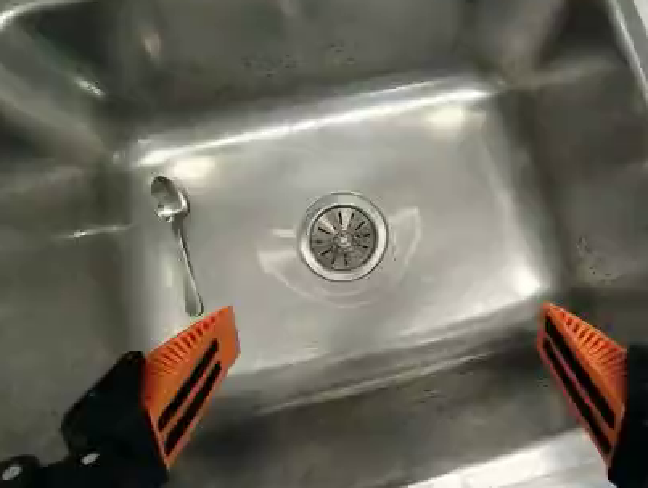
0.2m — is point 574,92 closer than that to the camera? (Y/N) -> N.
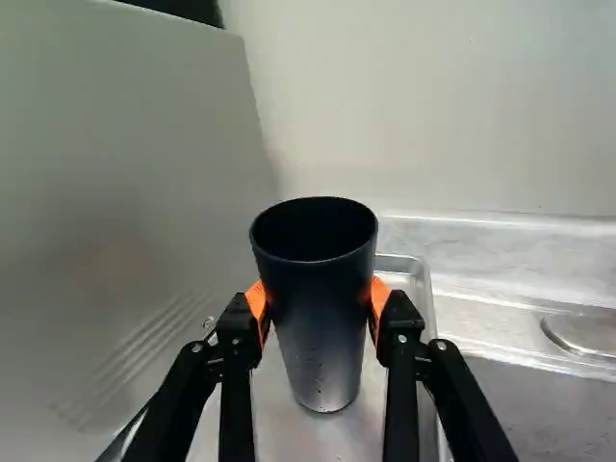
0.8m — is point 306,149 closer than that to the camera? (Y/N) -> Y.
